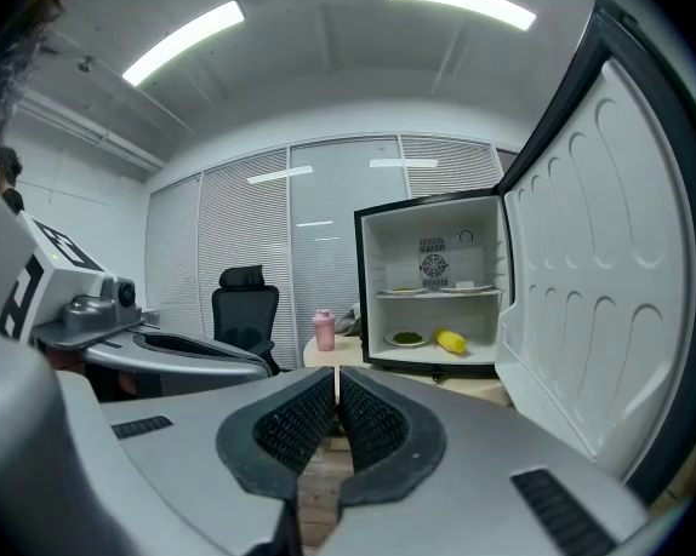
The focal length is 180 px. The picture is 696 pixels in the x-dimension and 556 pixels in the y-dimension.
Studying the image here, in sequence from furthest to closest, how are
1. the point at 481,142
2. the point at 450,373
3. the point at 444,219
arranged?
the point at 481,142, the point at 444,219, the point at 450,373

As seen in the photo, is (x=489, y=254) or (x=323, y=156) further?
(x=323, y=156)

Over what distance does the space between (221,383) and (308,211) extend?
1.717 metres

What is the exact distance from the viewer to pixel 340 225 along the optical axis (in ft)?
5.283

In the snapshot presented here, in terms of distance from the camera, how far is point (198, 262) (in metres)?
1.698

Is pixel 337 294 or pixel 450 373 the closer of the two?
pixel 450 373

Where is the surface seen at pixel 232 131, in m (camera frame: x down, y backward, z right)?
(-1.764, -1.588, -1.347)

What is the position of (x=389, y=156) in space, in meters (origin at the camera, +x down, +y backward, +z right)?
(-1.168, -1.571, 0.416)

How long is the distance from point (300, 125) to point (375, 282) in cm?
200.2

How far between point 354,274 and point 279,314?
79.9cm

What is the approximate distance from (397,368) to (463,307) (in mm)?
317

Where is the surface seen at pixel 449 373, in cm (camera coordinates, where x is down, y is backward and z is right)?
(25.7, -43.3, 27.7)

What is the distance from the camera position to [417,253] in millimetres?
648

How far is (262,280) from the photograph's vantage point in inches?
44.96

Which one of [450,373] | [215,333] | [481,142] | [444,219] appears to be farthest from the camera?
[481,142]

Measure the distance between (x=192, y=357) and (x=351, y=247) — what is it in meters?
1.577

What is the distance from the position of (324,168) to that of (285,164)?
1.351 ft

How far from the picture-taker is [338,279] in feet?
5.312

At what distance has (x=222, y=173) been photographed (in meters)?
1.641

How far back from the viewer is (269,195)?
1.629 metres

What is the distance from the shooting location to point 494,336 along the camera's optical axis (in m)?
0.449

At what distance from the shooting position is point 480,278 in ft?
1.801

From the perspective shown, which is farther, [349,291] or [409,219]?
[349,291]
